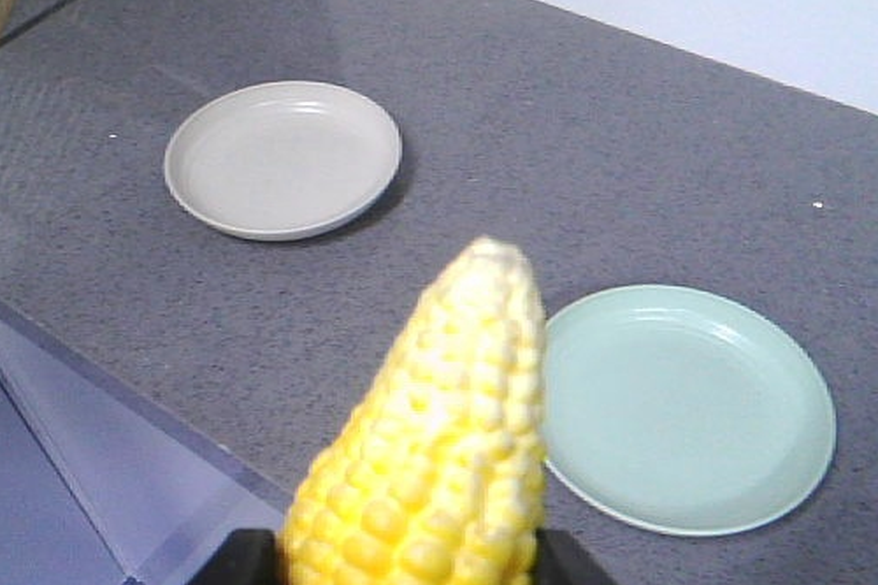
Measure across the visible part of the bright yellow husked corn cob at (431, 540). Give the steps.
Real size: about 3.3 cm
Endpoints: (287, 520), (532, 555)
Size in pixels = sqrt((532 - 287)^2 + (555 - 520)^2) = 247 px
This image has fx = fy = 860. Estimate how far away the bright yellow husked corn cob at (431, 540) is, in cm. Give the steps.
Distance = focal length * real size / size in pixels = 860 * 3.3 / 247 = 11.5 cm
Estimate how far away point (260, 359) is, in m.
0.630
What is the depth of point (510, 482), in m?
0.111
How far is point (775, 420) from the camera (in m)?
0.569
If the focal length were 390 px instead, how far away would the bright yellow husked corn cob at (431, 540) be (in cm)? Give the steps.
Distance = focal length * real size / size in pixels = 390 * 3.3 / 247 = 5.2 cm
